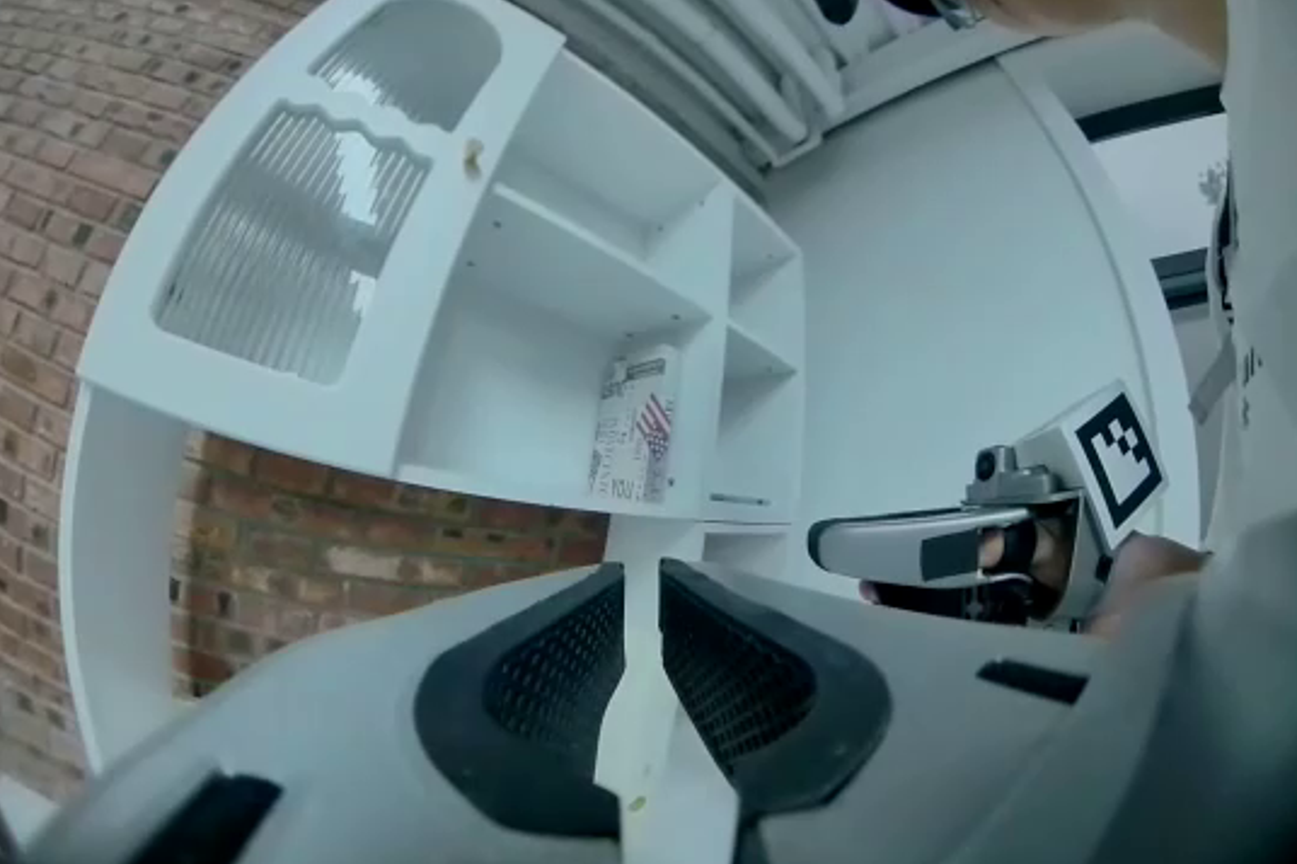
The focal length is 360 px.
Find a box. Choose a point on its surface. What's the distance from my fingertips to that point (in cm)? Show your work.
Where the fingertips would meet: at (649, 549), depth ≈ 11.0 cm
Box: at (635, 422), depth ≈ 59.4 cm
Forward = object depth - fingertip depth = 59.4 - 11.0 = 48.4 cm
Right of the fingertips ≈ 0.9 cm
Down from the fingertips ≈ 1.4 cm
Distance = sqrt(forward^2 + right^2 + down^2) = sqrt(48.4^2 + 0.9^2 + 1.4^2) = 48.4 cm
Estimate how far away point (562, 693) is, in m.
0.07
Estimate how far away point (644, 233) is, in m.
0.82
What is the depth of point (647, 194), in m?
0.73
